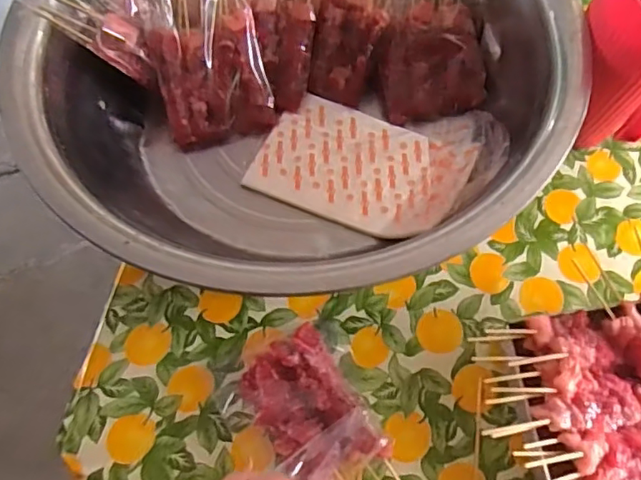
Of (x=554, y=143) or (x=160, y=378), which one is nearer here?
(x=554, y=143)

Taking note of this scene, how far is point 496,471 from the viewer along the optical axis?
547 millimetres

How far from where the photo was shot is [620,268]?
0.623 meters

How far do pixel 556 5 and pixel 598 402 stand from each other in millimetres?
415

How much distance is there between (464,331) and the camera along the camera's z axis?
60.2 centimetres

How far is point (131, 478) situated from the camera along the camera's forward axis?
0.557 meters

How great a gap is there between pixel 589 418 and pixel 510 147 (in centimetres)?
27.5

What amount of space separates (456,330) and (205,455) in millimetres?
282

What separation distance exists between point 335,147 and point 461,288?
0.748 ft

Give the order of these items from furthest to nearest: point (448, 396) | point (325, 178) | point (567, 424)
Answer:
1. point (325, 178)
2. point (448, 396)
3. point (567, 424)

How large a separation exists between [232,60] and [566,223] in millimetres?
444

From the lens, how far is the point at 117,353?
60.4 cm

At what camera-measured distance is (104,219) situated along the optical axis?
0.503 metres

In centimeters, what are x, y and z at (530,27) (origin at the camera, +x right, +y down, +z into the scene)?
(24.2, -24.5, 62.6)

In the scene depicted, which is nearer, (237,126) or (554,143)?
(554,143)

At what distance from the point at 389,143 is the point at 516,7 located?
22.0cm

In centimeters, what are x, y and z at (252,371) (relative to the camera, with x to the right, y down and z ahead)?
(-6.8, 13.2, 57.7)

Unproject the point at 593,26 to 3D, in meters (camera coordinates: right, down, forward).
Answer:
(0.283, -0.222, 0.561)

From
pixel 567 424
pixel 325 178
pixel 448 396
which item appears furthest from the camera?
pixel 325 178

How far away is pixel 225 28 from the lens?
67.1 cm

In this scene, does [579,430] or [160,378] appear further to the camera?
[160,378]

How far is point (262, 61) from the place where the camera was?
2.280 ft

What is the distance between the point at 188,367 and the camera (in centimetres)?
59.8
